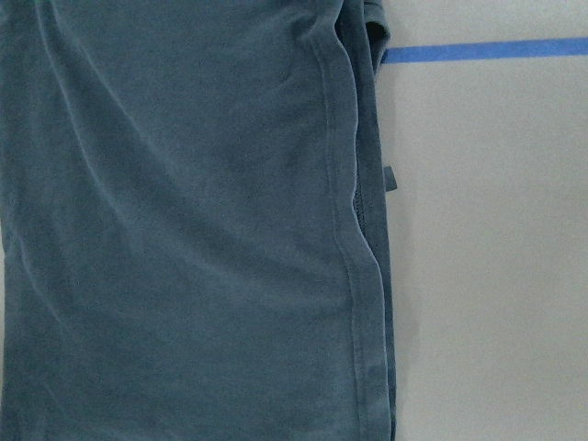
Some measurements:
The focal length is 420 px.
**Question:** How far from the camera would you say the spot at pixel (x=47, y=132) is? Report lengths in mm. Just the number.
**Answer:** 366

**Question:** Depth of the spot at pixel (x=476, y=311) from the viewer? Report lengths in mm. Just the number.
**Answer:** 268

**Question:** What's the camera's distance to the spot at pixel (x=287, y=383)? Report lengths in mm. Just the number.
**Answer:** 307

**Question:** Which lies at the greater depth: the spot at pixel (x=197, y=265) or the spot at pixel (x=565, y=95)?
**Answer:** spot at pixel (x=197, y=265)

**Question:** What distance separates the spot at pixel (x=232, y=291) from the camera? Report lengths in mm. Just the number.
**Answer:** 315

